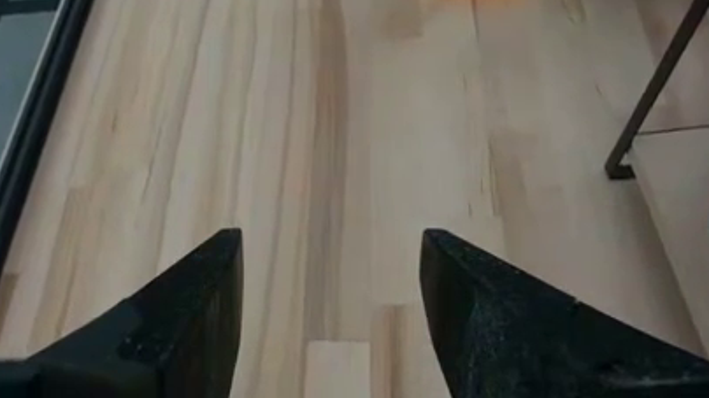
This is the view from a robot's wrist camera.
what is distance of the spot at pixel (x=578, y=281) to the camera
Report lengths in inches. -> 15.7 in
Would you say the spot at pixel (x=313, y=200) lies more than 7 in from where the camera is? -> yes
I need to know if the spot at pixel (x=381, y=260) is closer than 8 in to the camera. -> no
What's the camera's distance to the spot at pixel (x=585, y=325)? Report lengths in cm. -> 7.3 cm
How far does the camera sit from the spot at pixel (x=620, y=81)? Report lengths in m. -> 0.470 m
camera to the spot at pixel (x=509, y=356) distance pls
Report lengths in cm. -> 7.8 cm
